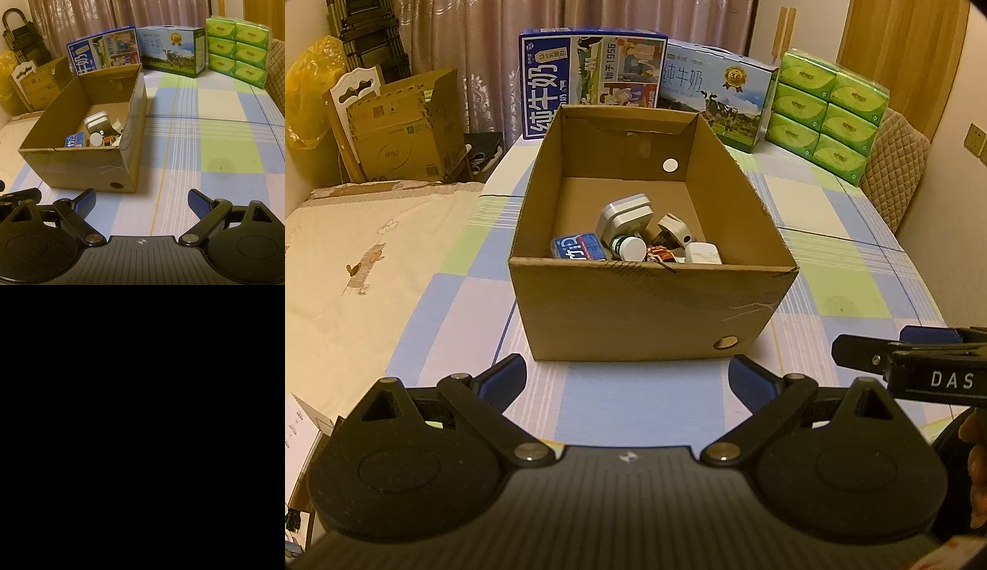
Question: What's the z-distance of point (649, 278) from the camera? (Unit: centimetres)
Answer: 22

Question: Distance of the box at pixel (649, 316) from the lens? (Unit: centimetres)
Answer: 25

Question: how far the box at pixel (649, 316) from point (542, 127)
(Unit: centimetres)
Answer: 51

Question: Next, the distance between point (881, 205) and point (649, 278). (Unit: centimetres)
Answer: 105

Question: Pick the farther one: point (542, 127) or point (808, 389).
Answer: point (542, 127)

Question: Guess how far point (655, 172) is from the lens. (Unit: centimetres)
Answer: 52

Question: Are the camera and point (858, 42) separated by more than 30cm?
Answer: yes

